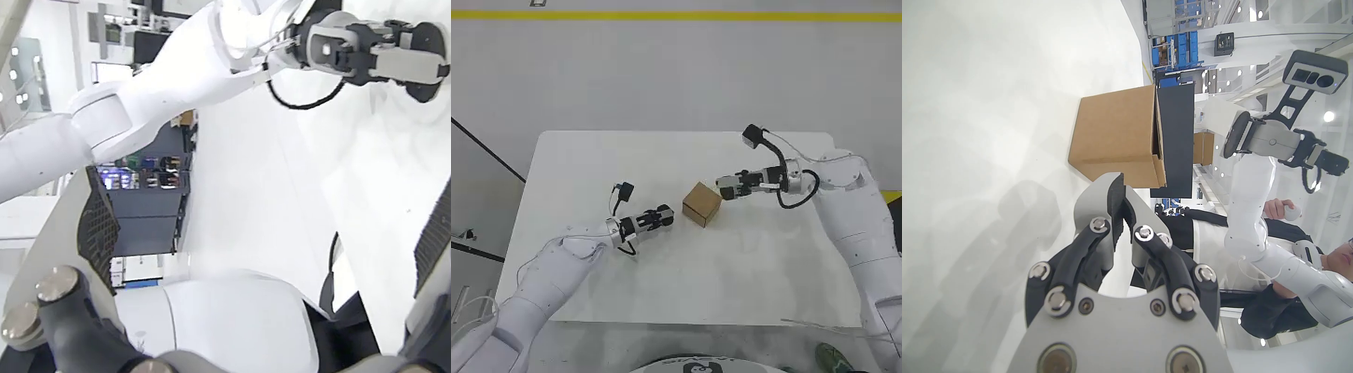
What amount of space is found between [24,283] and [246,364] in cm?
42.5

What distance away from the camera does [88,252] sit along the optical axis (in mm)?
101

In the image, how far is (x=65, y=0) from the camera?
5.592 m

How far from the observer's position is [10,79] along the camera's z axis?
5.672 m

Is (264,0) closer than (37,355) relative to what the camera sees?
No

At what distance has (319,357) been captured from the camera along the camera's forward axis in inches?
19.82

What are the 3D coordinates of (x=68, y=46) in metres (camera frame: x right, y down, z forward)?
(-2.415, -2.127, 5.655)

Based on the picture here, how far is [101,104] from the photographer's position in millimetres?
580

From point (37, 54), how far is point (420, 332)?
21.527 feet

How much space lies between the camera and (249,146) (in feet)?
10.345

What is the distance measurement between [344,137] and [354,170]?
0.051m

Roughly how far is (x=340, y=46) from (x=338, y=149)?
227 millimetres

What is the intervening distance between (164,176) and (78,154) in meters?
5.089

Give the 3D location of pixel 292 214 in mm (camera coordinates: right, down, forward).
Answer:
(395, 172, 2300)

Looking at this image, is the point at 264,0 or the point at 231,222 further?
the point at 231,222

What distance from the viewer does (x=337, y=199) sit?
1.553 ft

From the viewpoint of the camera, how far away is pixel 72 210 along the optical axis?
4.17 inches

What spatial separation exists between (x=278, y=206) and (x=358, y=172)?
6.908 feet

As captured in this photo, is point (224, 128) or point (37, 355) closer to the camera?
point (37, 355)

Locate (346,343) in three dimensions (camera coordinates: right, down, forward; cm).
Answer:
(16.9, 22.7, 52.1)

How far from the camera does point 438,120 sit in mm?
301

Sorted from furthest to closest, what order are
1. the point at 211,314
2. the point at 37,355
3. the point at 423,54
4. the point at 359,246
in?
1. the point at 211,314
2. the point at 359,246
3. the point at 423,54
4. the point at 37,355

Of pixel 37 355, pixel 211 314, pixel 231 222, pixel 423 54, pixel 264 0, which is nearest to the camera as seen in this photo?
pixel 37 355
